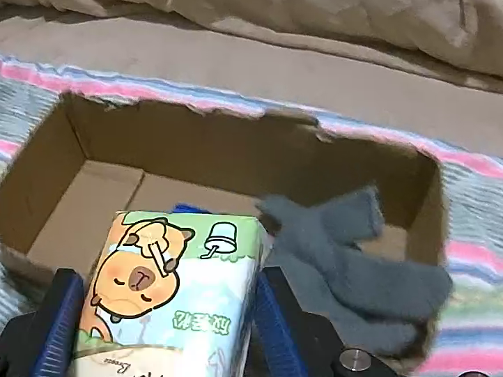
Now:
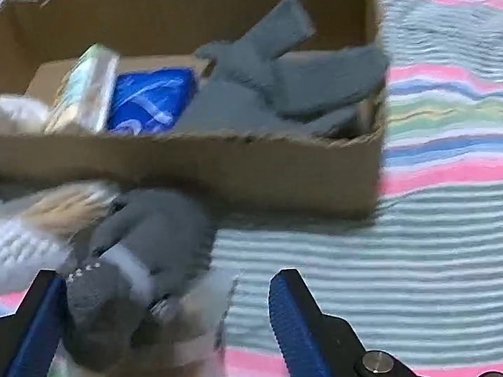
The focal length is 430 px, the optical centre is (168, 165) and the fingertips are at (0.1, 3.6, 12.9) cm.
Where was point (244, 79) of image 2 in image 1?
[310, 257]
